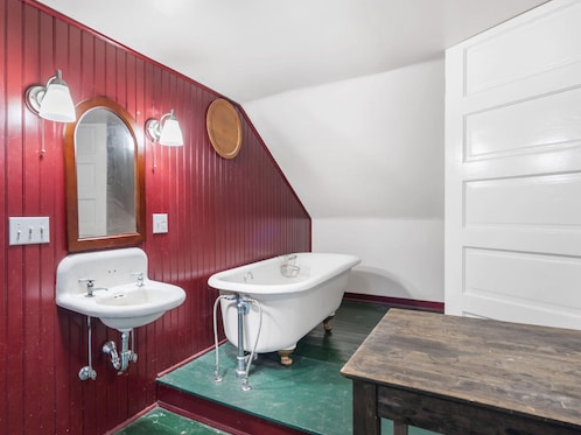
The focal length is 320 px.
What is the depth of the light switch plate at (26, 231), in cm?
143.8
